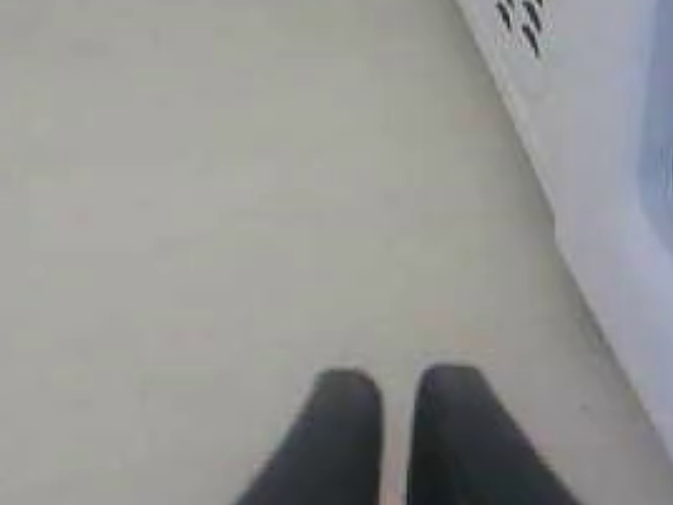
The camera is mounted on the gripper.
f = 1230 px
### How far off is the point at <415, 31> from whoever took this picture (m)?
I'd say 0.455 m.

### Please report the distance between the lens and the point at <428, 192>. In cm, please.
The camera is 36.5 cm from the point at <428, 192>.

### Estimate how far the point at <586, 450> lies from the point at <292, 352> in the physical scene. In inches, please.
approx 3.1 in

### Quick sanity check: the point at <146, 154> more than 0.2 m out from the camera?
Yes

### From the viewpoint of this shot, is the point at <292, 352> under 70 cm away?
Yes

